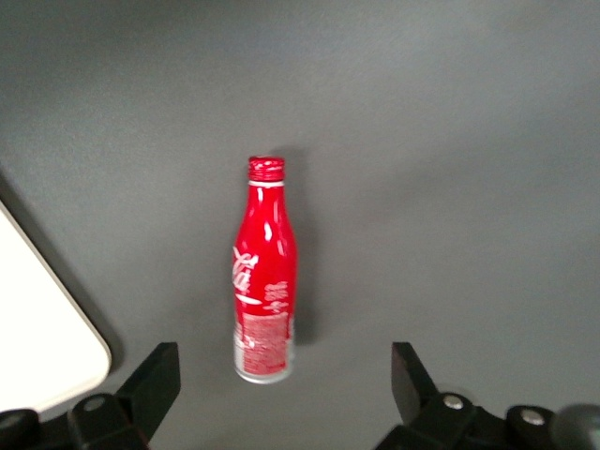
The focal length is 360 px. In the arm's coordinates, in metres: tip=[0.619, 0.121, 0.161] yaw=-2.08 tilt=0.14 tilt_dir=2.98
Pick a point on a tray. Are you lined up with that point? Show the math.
Tray: at (42, 328)
Spot straight below the gripper: (283, 253)
Error right in the image ≈ -0.220 m
Error up in the image ≈ -0.076 m
Image right, in the arm's axes = (cos(yaw), sin(yaw)) = (cos(-2.08), sin(-2.08)) = (-0.487, -0.873)
Image up, in the arm's axes = (-sin(yaw), cos(yaw)) = (0.873, -0.487)
Move = error right × image right + error up × image up = -0.220 × (-0.487, -0.873) + (-0.076) × (0.873, -0.487) = (0.041, 0.229) m
New position = tip + move = (0.619, 0.121) + (0.041, 0.229) = (0.660, 0.350) m
Distance to move = √(0.041² + 0.229²) = 0.233 m
Lined up (within 0.02 m)? 0.233 ≥ 0.02, so no
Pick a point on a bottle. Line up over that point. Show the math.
Bottle: at (263, 272)
Spot straight below the gripper: (283, 253)
Error right in the image ≈ -0.015 m
Error up in the image ≈ -0.012 m
Image right, in the arm's axes = (cos(yaw), sin(yaw)) = (cos(-2.08), sin(-2.08)) = (-0.487, -0.873)
Image up, in the arm's axes = (-sin(yaw), cos(yaw)) = (0.873, -0.487)
Move = error right × image right + error up × image up = -0.015 × (-0.487, -0.873) + (-0.012) × (0.873, -0.487) = (-0.003, 0.019) m
New position = tip + move = (0.619, 0.121) + (-0.003, 0.019) = (0.616, 0.140) m
Distance to move = √((-0.003)² + 0.019²) = 0.019 m
Lined up before the move (within 0.02 m)? 0.019 < 0.02, so yes
